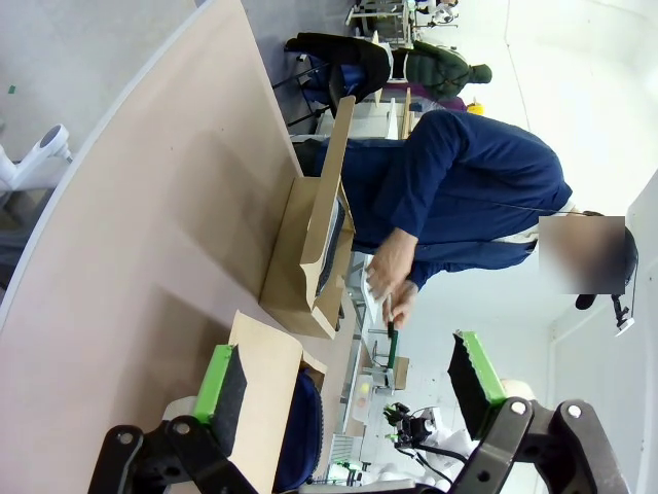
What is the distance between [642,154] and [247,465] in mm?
3853

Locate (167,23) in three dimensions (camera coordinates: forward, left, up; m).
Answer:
(1.106, 0.598, 0.847)

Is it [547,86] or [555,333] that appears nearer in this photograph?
[547,86]

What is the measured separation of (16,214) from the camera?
653 mm

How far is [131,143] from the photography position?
28.0 centimetres

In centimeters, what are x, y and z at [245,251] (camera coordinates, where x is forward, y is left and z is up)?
(50.5, 11.5, 0.1)

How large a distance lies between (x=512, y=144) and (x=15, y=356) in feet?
2.862

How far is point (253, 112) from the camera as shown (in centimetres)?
48.0

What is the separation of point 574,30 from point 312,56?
2.781 metres

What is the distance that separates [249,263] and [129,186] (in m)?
0.253

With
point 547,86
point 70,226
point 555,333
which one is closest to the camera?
point 70,226

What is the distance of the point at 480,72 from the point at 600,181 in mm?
1478

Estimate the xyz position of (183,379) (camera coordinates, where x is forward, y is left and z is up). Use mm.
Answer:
(383, 164, -143)

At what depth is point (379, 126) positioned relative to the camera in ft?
7.740

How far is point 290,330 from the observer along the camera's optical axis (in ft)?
2.262

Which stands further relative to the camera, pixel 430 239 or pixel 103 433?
pixel 430 239

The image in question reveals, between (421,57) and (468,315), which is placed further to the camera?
(468,315)

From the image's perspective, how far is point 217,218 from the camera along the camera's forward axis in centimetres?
43.0

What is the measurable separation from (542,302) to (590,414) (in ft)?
12.994

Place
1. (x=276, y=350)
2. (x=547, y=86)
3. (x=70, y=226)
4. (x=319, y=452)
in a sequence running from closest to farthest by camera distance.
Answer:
(x=70, y=226) → (x=276, y=350) → (x=319, y=452) → (x=547, y=86)

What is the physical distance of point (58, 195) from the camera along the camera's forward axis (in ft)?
0.707

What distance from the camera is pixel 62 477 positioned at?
0.206 metres

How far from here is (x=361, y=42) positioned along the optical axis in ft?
6.415
